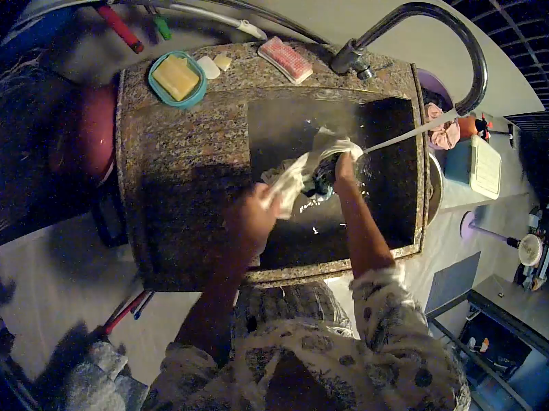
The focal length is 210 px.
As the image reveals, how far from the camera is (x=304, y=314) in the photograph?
0.542 metres

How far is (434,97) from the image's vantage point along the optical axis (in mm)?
673

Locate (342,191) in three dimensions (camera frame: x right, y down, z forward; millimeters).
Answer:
(158, -34, 477)

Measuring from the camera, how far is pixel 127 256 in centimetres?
48.0

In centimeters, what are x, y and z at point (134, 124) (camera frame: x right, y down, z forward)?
(-34.5, -20.0, 40.6)

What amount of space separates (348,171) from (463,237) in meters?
2.100

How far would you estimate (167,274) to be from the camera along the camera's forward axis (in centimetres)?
47.8

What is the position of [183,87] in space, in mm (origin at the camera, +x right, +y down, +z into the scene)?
(-195, -251, 367)

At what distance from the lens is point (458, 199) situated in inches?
37.06

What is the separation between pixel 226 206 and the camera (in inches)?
19.82

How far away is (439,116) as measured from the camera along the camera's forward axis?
66.4 cm

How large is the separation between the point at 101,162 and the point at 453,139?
1.335m

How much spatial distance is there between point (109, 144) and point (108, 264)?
0.358 meters

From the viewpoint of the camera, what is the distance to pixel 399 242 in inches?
21.86

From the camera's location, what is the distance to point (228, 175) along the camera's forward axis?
1.678 ft
